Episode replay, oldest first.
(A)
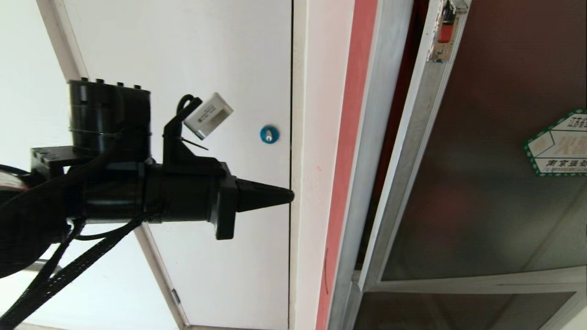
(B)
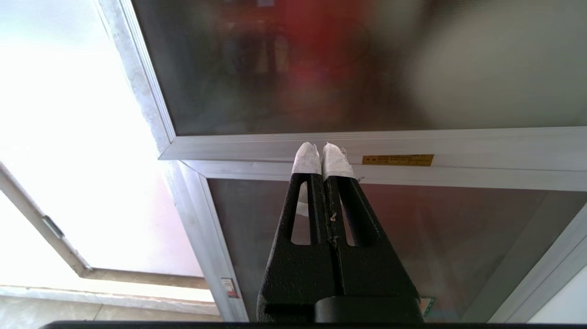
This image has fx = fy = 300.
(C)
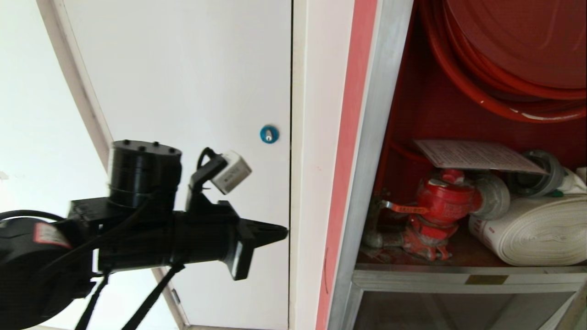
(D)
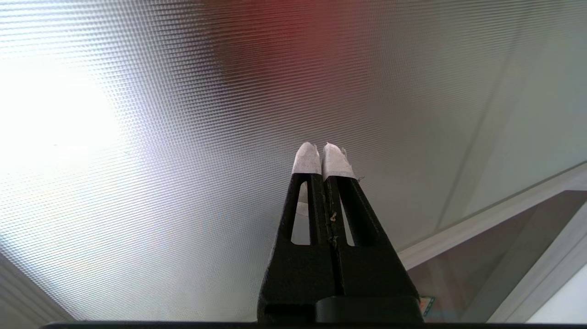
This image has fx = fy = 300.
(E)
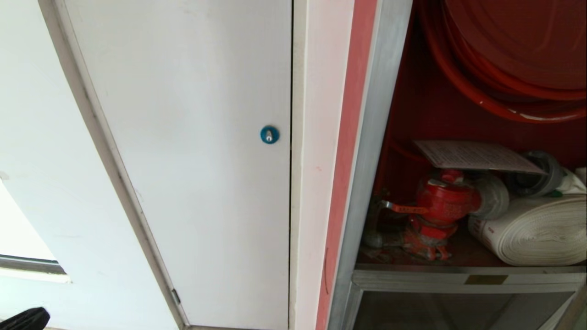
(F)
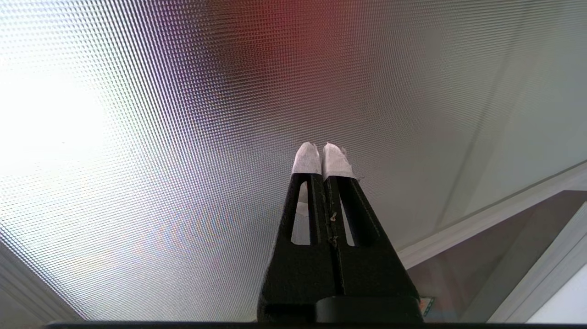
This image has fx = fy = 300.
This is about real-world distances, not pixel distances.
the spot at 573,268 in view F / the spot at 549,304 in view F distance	104 mm
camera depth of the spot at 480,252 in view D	492 mm
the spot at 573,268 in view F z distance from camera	468 mm
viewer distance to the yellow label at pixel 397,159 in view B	377 mm
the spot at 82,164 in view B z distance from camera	762 mm
